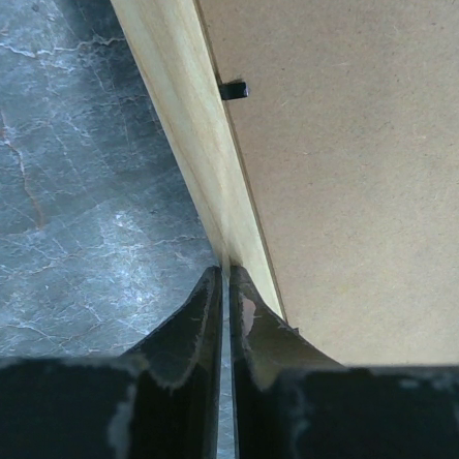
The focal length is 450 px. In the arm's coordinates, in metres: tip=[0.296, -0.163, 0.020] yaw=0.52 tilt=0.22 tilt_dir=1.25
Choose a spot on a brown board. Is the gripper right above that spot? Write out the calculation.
Brown board: at (447, 120)
Going straight down, the gripper lands at: (218, 245)
Offset right in the picture ≈ 0.070 m
Offset up in the picture ≈ 0.045 m
Picture right, in the arm's axes = (cos(yaw), sin(yaw)) = (cos(0.52), sin(0.52)) = (0.868, 0.497)
Picture up, in the arm's axes = (-sin(yaw), cos(yaw)) = (-0.497, 0.868)
Move = offset right · picture right + offset up · picture up = 0.070 · (0.868, 0.497) + 0.045 · (-0.497, 0.868) = (0.038, 0.074) m
Target = tip + move = (0.296, -0.163) + (0.038, 0.074) = (0.334, -0.089) m
Length of the move = √(0.038² + 0.074²) = 0.083 m
Lined up (within 0.02 m)? 0.083 ≥ 0.02, so no
